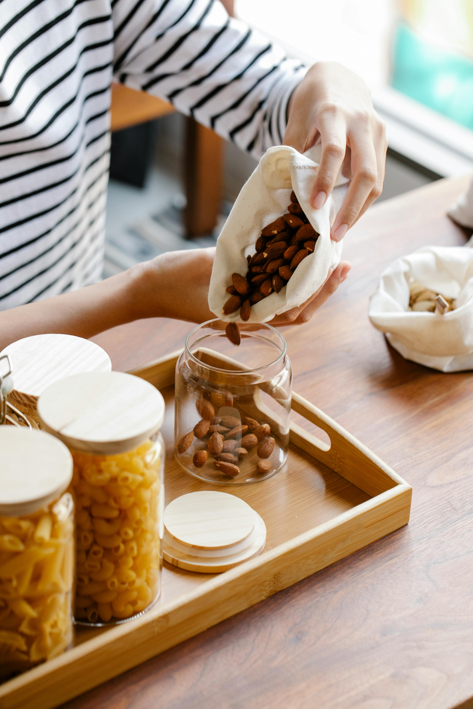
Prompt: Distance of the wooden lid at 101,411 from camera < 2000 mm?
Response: Yes.

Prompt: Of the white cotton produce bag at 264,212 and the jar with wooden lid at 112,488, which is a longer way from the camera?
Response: The white cotton produce bag, it's more distant.

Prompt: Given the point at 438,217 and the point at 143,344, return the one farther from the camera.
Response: The point at 438,217.

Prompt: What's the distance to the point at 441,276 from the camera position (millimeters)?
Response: It's 1218 mm away.

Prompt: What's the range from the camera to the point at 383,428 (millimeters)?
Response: 1088 mm, roughly.

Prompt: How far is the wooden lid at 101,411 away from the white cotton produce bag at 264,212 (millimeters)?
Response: Approximately 332 mm.

